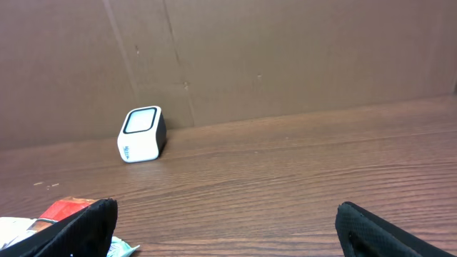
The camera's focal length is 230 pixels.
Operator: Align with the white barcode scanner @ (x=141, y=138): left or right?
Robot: left
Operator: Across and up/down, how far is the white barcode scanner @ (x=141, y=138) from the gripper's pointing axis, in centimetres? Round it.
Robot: 19 left, then 16 down
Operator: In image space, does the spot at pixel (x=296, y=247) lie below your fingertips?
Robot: yes
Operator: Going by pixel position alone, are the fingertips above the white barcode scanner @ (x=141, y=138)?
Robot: no
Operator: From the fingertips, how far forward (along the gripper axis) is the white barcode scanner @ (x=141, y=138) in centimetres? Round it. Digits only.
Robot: 38
